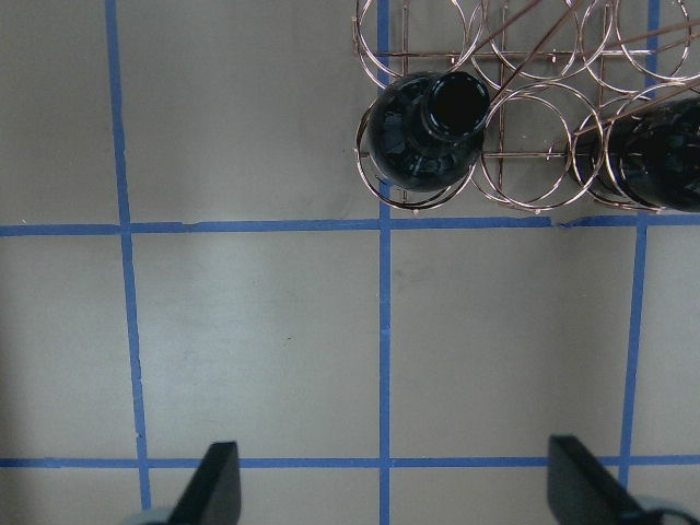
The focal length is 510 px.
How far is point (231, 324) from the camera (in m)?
0.488
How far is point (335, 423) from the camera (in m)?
0.501
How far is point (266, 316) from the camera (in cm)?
48.7
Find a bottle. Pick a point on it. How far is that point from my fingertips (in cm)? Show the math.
Where the fingertips would meet: pixel (390, 449), depth ≈ 16.0 cm
Bottle: pixel (427, 123), depth ≈ 21.6 cm
Forward = object depth − fingertip depth = 21.6 − 16.0 = 5.6 cm
Right of the fingertips ≈ 1.9 cm
Down from the fingertips ≈ -11.8 cm
Straight-line distance = √(forward² + right² + down²) = √(5.6² + 1.9² + (-11.8)²) = 13.2 cm
